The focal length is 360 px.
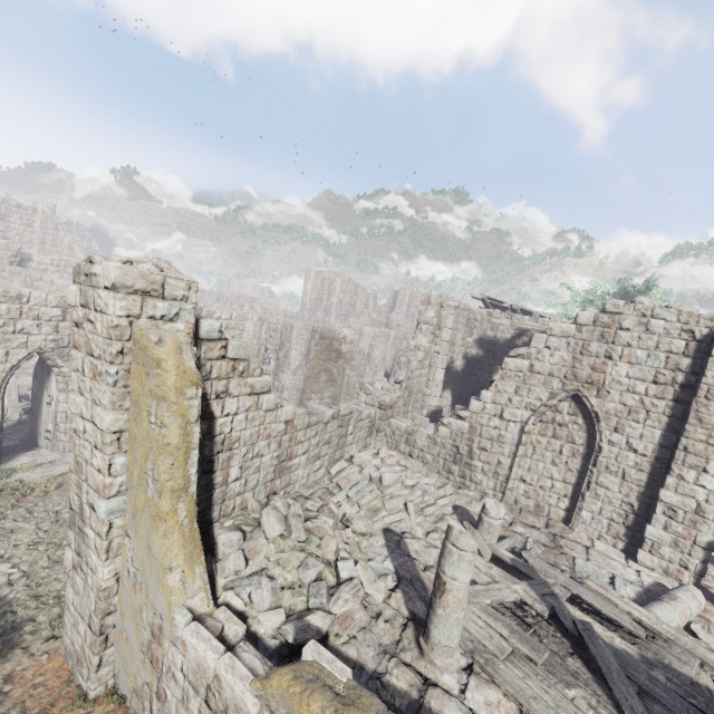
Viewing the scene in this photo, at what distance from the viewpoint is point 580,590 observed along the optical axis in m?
7.79

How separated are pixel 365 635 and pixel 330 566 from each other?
140 cm

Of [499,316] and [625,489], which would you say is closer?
[625,489]

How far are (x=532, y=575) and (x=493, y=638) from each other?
7.54 ft

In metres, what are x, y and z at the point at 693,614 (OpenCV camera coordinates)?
(7.32, 5.60, 7.77)

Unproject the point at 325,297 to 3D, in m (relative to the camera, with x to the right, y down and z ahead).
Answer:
(-4.26, -7.99, 47.81)

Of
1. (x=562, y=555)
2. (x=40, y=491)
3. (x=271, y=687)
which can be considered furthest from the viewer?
(x=40, y=491)

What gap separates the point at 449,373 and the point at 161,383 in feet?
59.9

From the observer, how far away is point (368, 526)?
8.98 meters

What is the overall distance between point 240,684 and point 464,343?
19.9m

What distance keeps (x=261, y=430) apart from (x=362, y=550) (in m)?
3.69

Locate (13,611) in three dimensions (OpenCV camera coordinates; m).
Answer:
(-7.12, 5.29, 7.41)

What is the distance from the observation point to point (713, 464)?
8.95m

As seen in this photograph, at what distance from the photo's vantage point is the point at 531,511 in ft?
37.8

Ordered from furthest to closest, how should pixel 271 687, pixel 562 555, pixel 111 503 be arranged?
pixel 562 555
pixel 111 503
pixel 271 687

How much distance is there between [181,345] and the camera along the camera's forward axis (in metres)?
5.75

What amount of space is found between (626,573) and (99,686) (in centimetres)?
1170

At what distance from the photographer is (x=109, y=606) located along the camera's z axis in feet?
19.6

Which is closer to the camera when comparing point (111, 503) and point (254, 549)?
point (111, 503)

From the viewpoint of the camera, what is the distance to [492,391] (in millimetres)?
12031

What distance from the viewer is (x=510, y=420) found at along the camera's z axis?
1168 centimetres

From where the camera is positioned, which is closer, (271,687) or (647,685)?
(271,687)

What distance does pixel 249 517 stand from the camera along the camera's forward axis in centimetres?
843
